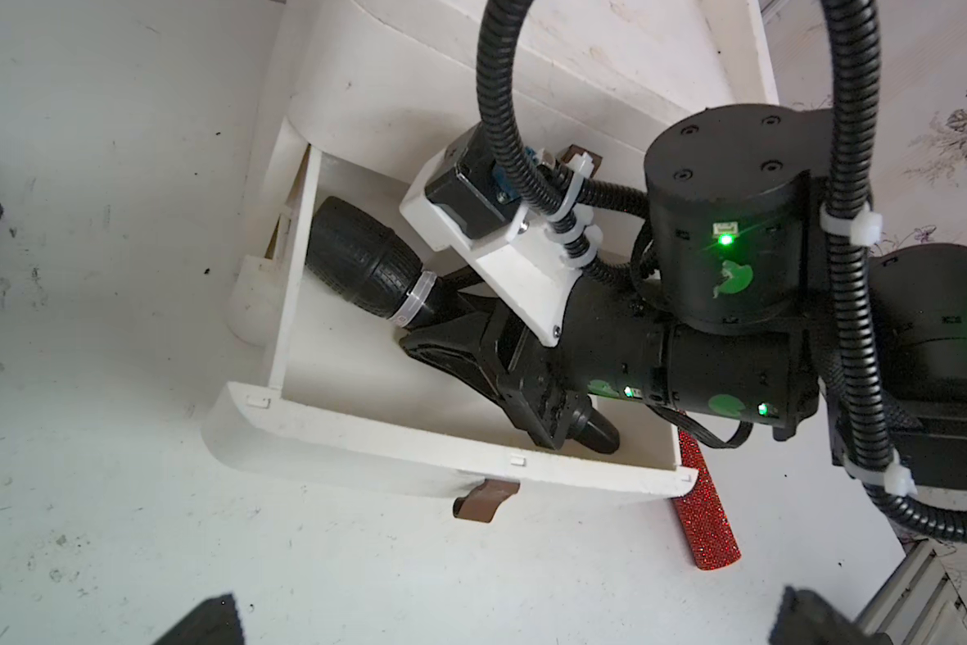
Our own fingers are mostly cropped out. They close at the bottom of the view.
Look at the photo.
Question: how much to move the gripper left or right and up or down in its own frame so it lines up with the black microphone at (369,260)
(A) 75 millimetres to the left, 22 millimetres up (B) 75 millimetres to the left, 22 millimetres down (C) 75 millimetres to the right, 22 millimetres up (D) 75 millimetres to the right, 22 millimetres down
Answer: B

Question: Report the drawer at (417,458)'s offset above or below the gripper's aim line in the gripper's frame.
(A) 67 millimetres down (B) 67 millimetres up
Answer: A

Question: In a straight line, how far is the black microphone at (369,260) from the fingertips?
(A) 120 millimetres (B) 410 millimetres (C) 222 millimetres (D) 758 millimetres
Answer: C

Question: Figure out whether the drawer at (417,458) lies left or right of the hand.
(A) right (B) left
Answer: B

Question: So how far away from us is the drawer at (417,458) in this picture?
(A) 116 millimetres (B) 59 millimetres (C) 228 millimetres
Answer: C

